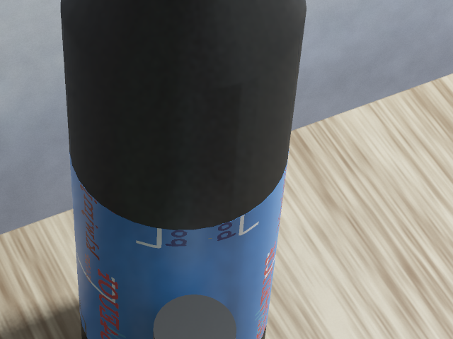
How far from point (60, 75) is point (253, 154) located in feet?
0.889

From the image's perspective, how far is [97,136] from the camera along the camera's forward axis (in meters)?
0.490

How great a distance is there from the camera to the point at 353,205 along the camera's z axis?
2.377 ft

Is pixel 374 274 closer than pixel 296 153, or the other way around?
pixel 374 274

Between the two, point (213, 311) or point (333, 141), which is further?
point (333, 141)

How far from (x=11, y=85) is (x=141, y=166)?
259 millimetres

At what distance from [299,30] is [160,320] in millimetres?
116

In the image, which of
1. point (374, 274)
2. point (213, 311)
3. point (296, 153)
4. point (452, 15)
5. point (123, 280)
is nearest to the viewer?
point (213, 311)

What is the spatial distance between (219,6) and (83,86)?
0.063 m

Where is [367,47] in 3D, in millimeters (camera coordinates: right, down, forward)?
(90, -78, 856)

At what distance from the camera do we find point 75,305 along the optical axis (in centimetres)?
67.5

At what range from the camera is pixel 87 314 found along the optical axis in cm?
59.8

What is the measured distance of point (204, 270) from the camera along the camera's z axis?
0.536 m

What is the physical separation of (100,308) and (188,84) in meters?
0.159

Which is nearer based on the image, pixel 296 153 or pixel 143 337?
pixel 143 337

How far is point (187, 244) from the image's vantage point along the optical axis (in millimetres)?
521

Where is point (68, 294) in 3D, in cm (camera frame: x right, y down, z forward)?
(-8.0, 6.3, 67.9)

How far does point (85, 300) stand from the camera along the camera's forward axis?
59.0 centimetres

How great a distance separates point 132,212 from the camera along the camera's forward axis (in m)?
0.511

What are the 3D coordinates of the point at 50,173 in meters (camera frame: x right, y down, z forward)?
(-0.104, 0.002, 0.798)

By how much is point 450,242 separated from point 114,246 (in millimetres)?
241

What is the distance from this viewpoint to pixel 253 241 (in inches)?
21.26

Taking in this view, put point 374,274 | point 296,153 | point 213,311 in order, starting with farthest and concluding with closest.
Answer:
point 296,153
point 374,274
point 213,311
